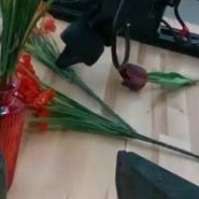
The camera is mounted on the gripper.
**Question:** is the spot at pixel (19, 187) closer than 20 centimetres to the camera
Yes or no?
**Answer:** No

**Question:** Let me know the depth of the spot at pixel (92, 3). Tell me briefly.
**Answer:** The camera is 49.3 centimetres from the spot at pixel (92, 3).

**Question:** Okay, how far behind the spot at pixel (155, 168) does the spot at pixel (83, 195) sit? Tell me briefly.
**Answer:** That's about 29.4 centimetres.

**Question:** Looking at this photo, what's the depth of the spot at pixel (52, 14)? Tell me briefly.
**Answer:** Roughly 72.9 centimetres from the viewpoint.

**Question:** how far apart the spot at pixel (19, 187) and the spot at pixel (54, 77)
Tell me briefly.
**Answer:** Approximately 22.9 centimetres.

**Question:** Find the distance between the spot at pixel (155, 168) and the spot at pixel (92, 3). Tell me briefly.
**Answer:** Roughly 42.7 centimetres.

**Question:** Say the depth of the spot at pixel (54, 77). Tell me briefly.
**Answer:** Approximately 55.7 centimetres.

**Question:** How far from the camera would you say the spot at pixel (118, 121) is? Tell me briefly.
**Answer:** Close to 50.6 centimetres.

